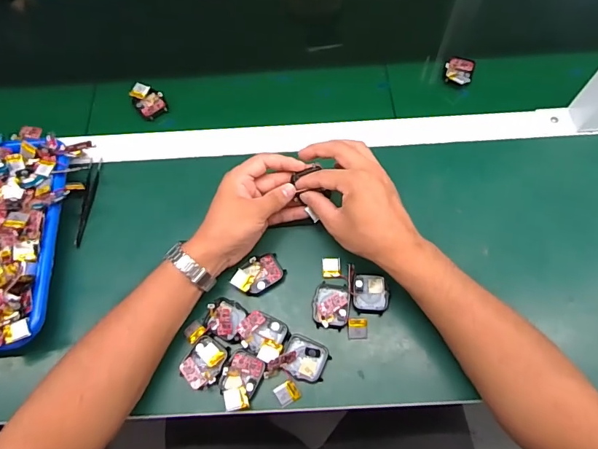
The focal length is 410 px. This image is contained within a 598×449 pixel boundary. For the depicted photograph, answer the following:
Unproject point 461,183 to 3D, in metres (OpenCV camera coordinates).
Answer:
(0.195, -0.049, 0.496)

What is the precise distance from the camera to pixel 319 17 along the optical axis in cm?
113.3

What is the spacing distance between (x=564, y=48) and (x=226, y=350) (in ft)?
2.597

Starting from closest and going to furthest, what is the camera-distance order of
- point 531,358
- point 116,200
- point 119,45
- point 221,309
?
point 531,358 < point 221,309 < point 116,200 < point 119,45

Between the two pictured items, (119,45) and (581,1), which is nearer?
(581,1)

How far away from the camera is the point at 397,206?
388 millimetres

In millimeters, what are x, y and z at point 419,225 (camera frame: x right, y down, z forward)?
(139, 1, 476)

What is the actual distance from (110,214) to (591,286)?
0.546m

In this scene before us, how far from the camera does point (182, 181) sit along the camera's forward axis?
55.1 cm

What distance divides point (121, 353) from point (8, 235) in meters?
0.182

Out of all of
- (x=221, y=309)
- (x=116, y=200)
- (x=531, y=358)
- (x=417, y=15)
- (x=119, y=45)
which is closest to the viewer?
(x=531, y=358)

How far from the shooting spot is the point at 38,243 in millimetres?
445

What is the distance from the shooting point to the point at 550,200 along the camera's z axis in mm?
467

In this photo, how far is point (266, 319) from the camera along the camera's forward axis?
42.7 centimetres

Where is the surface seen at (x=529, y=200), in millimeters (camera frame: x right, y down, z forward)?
(263, -27, 470)

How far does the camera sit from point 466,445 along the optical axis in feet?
2.025

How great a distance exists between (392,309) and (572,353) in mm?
181

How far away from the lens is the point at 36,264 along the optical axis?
436 mm

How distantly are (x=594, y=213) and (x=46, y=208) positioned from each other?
598 mm

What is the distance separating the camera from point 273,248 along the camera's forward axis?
466mm

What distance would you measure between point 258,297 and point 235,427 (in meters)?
0.331

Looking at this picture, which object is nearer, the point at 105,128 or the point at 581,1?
the point at 105,128

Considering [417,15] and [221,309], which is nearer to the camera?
[221,309]
